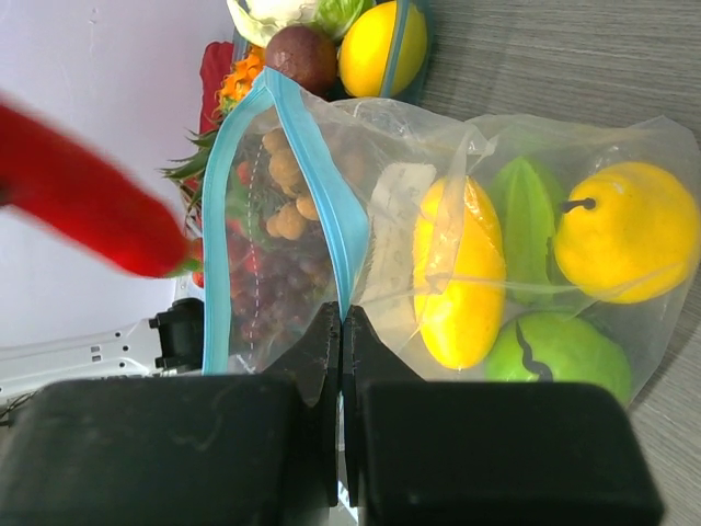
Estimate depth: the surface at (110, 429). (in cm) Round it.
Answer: 3 centimeters
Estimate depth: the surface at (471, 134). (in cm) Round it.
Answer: 31 centimeters
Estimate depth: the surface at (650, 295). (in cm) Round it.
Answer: 24 centimeters
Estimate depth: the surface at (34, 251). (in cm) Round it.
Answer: 67 centimeters
